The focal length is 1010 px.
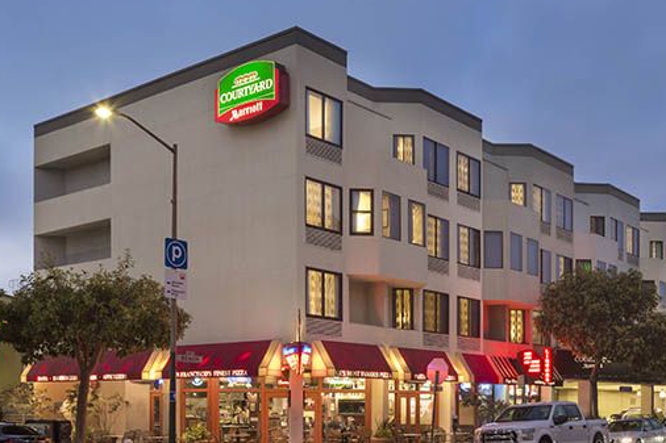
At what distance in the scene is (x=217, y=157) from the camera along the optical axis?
37.0 metres

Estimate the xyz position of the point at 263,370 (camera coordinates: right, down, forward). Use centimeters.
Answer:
(-222, 479, 3246)

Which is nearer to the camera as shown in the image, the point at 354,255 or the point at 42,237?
the point at 354,255

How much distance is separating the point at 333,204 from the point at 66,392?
13.0 meters

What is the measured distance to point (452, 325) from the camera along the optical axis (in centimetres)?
4155

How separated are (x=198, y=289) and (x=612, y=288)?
801 inches

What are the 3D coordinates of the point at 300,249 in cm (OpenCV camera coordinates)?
(-109, 93, 3418)

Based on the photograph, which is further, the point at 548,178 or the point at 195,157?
the point at 548,178

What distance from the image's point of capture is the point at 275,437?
34.5 meters

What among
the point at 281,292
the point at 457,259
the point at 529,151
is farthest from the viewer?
the point at 529,151

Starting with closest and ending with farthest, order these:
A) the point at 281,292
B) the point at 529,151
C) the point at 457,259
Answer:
the point at 281,292 < the point at 457,259 < the point at 529,151

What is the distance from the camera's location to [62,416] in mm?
38612

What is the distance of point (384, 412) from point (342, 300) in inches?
194

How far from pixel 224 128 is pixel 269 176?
313 centimetres

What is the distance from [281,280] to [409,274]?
19.5 ft

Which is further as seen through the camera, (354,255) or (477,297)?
(477,297)

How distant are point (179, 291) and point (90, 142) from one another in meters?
17.1

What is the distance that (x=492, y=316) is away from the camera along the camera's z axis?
46747 millimetres

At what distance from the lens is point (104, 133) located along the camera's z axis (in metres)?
42.5

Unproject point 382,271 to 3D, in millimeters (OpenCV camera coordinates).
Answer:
(1770, 1794, 36233)

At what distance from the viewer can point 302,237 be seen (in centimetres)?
3426

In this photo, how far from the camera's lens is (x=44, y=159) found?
150 feet

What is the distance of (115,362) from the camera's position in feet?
124
